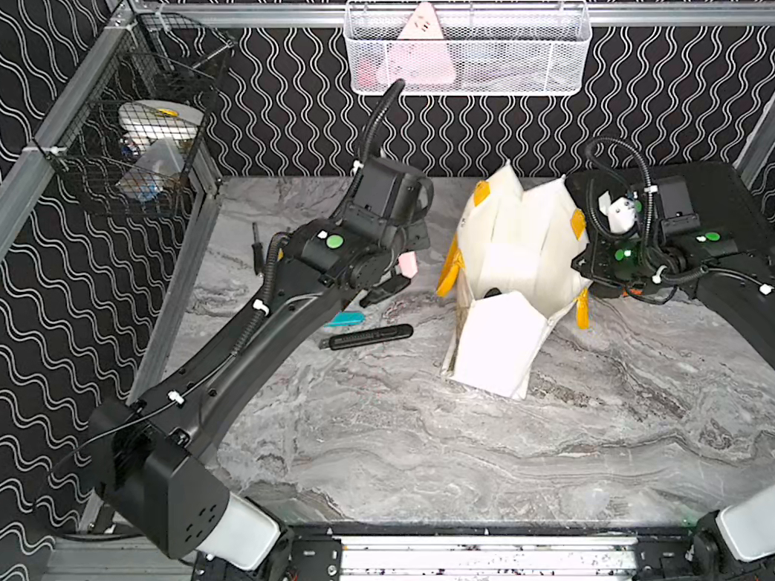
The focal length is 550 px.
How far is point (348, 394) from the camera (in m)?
0.925
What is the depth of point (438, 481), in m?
0.835
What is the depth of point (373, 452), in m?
0.868
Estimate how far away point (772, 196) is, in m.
1.157
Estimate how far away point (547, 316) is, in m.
0.758
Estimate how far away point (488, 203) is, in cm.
92.1
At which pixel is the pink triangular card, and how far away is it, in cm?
(414, 56), 88.1 cm
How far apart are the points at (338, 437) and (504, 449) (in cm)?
26.3
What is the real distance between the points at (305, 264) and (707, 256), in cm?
42.2
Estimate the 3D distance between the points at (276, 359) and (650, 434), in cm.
64.9
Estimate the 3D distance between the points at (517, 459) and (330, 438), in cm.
29.6
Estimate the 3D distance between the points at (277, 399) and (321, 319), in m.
0.472
